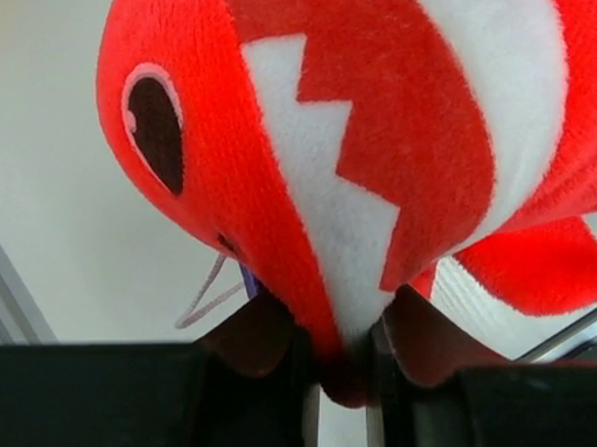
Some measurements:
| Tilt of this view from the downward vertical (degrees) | 8° |
